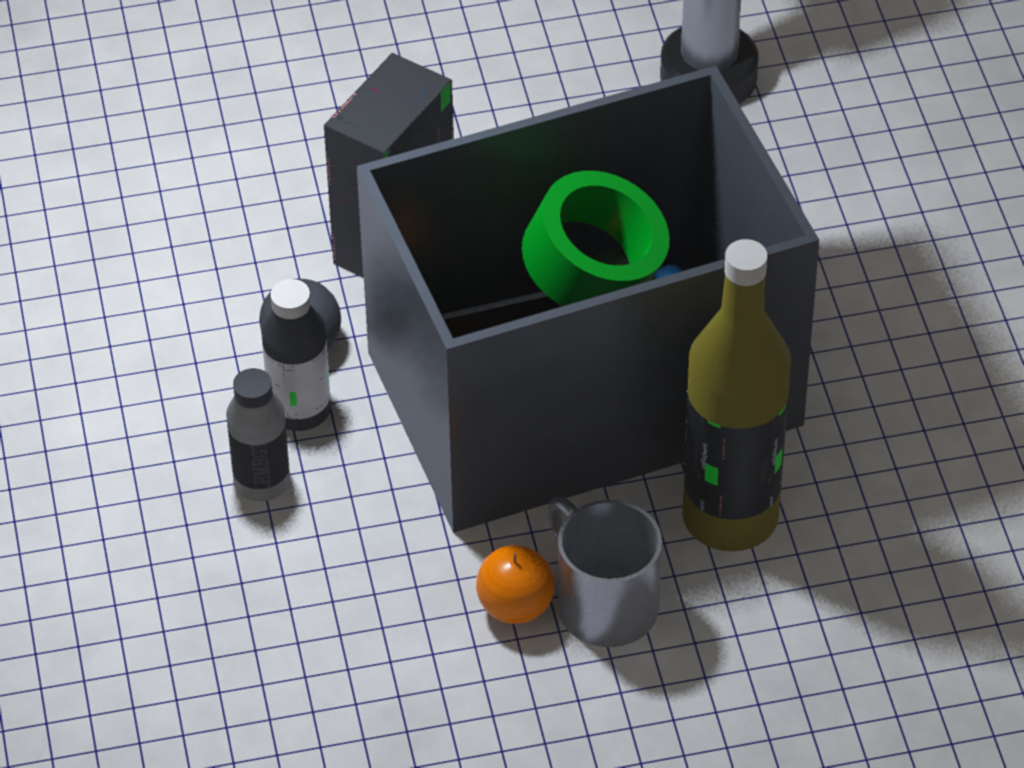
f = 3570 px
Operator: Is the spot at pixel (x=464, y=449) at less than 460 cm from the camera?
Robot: yes
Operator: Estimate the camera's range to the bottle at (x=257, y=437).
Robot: 276 cm
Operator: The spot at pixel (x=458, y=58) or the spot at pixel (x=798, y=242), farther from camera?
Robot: the spot at pixel (x=458, y=58)
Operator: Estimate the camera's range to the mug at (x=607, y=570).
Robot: 277 cm
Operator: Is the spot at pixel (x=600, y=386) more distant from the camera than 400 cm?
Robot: no
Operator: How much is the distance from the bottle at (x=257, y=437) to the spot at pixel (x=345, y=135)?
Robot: 26 cm
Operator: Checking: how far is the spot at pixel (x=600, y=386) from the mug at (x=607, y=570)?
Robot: 15 cm
